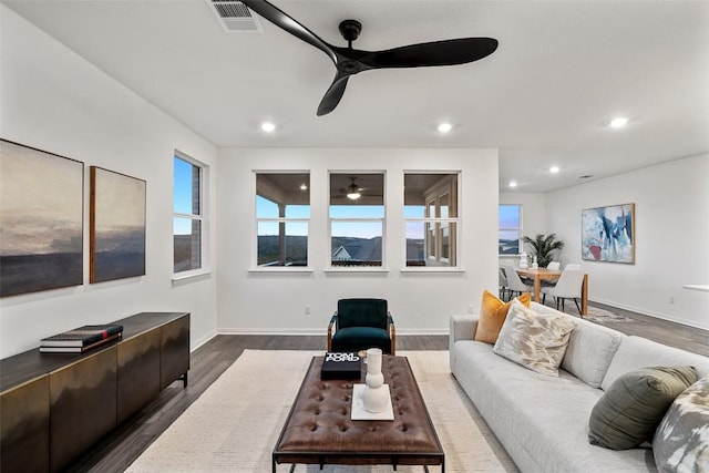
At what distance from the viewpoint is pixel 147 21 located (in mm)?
2053

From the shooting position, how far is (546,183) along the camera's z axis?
7.56 meters

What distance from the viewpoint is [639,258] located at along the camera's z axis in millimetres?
6129

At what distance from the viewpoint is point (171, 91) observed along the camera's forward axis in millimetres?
2984

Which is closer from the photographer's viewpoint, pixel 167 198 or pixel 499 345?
pixel 499 345

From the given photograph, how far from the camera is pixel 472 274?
4.77m

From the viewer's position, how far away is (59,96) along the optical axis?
2264 millimetres

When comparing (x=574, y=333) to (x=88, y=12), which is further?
(x=574, y=333)

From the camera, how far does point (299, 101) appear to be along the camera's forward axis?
318 centimetres

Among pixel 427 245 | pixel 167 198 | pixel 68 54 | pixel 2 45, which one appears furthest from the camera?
pixel 427 245

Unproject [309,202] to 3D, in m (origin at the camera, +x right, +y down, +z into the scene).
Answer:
(-0.66, -0.50, 4.80)

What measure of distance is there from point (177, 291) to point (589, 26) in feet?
14.1

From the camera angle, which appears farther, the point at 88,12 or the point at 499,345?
the point at 499,345

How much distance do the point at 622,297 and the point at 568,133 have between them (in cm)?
439

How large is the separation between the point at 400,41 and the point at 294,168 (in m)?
2.82

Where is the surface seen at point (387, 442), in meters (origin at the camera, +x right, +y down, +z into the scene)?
(0.15, 0.96, 1.52)

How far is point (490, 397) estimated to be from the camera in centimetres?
217

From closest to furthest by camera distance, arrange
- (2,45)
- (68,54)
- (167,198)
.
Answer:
(2,45), (68,54), (167,198)

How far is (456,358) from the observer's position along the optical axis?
2967mm

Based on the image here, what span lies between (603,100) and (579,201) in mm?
5456

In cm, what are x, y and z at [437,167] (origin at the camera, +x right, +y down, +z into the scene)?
(120, -100, 477)

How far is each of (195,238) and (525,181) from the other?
6.74 m

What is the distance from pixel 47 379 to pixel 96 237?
1194 mm
